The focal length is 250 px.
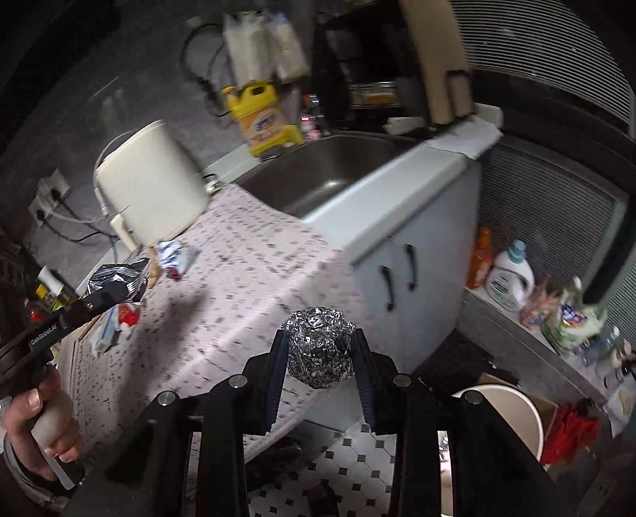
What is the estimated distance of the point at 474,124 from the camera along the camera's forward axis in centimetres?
40.8

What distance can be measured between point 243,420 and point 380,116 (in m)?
0.598

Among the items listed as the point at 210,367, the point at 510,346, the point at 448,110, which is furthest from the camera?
the point at 510,346

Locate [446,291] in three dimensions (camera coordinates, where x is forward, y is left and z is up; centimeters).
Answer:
(63.9, -37.3, -5.5)

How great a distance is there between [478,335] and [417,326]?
46.7cm

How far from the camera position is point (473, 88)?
38.2 cm

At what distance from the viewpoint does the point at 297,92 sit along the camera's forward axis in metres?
0.623

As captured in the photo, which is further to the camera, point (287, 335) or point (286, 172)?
point (286, 172)

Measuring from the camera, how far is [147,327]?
318 mm

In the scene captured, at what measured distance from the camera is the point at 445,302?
2.234 ft

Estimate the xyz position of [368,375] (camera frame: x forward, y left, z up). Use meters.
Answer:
(0.083, -0.019, -0.038)

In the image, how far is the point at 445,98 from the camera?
0.326m

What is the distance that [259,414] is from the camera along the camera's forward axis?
0.067 metres

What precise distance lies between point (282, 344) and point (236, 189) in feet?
1.529

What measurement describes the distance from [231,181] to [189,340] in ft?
1.522

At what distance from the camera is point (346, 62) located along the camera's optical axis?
520 millimetres

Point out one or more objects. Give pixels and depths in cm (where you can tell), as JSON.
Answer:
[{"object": "foil ball", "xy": [320, 346], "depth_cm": 12.4}, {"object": "pale bin", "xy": [517, 402]}]

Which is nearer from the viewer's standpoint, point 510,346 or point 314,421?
point 314,421
